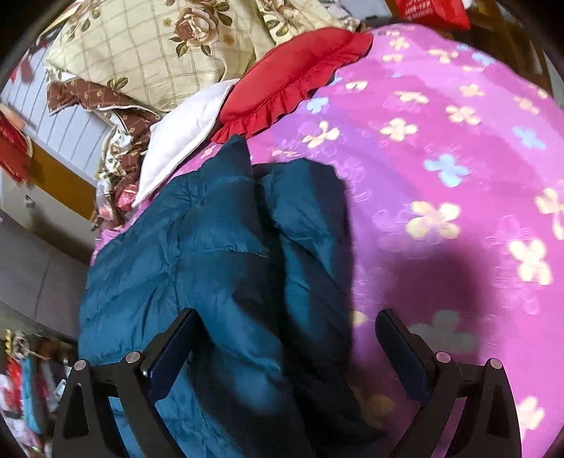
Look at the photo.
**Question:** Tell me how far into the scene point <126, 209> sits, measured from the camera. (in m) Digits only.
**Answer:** 0.707

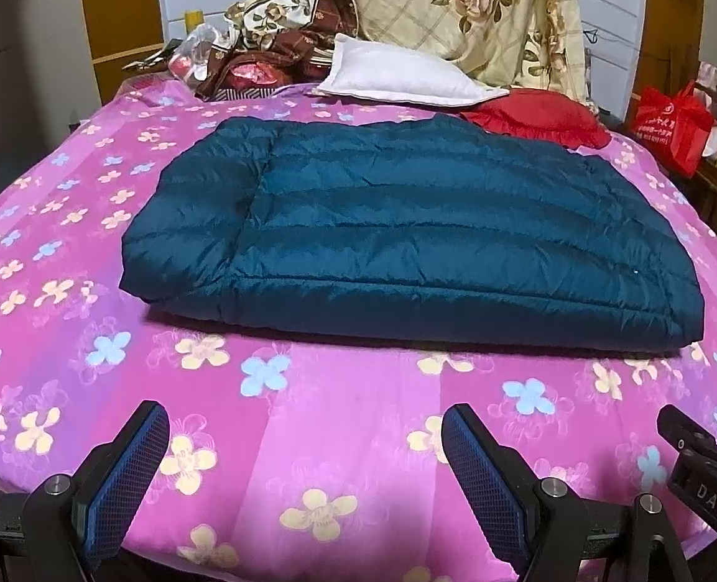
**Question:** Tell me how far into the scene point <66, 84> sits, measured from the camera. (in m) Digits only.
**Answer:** 1.101

